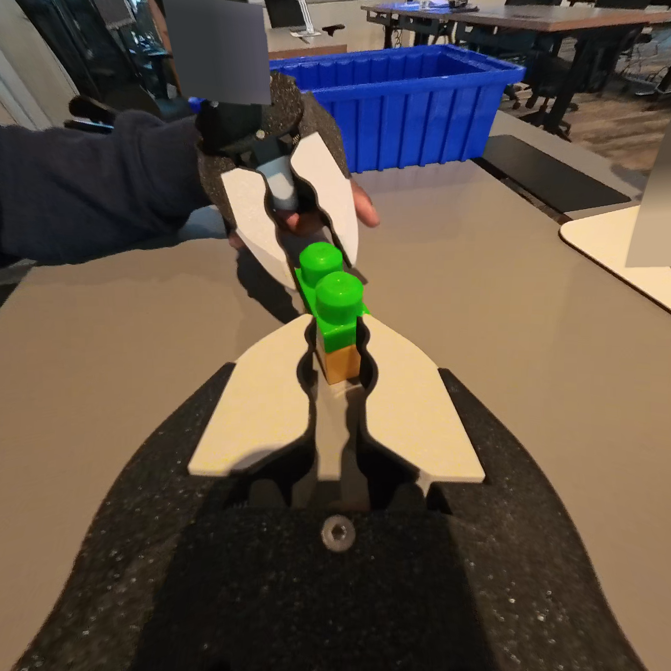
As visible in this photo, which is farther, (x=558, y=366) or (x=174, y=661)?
(x=558, y=366)

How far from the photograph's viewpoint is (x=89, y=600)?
4.5cm

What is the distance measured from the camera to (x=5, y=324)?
0.840 ft

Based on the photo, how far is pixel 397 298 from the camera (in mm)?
252

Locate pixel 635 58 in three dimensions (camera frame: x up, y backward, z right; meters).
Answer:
(3.634, -3.689, 3.927)

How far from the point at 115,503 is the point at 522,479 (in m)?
0.09

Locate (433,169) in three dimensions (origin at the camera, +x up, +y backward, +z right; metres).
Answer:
(0.247, -0.418, 0.145)

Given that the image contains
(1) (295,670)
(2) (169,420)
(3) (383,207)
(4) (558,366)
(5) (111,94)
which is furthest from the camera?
(5) (111,94)

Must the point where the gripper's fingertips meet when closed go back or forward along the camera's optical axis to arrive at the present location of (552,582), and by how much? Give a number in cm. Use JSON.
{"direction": "back", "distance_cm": 9.6}

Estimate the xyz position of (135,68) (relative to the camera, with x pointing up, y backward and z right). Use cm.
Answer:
(179.6, -189.3, -134.7)

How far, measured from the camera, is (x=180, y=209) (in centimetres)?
29.8

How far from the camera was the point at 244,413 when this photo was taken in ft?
0.25

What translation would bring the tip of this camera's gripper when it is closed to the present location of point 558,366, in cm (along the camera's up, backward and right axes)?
(-3.0, -5.7, 15.9)

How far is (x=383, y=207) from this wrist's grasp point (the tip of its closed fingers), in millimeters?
267

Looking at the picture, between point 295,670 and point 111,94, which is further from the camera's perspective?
point 111,94

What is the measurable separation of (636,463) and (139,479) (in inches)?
9.37

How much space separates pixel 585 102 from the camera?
3.09m

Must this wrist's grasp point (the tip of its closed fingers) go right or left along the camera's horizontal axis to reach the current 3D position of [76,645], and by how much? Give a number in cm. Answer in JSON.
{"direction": "left", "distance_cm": 3.6}

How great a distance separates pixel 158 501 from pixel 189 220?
1.256 feet

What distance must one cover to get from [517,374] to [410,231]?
19.4 centimetres

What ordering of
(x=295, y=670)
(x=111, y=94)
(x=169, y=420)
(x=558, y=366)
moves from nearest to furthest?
(x=295, y=670)
(x=169, y=420)
(x=558, y=366)
(x=111, y=94)

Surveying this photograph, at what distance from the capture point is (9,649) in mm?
125

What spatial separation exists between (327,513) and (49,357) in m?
0.29

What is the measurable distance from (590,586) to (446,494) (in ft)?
0.08

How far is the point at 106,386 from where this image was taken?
21.0 centimetres

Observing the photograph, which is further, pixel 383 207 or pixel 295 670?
pixel 383 207

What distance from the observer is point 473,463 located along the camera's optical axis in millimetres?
67
